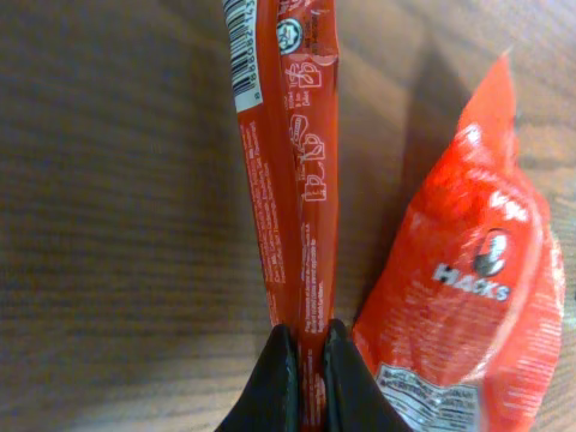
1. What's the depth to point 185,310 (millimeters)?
107 mm
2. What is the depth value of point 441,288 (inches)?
4.9 in
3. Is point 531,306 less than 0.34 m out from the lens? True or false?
true
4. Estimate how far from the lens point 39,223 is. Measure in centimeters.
8.8 cm
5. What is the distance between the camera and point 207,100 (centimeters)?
10.8 cm
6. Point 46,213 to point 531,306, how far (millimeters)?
158 mm
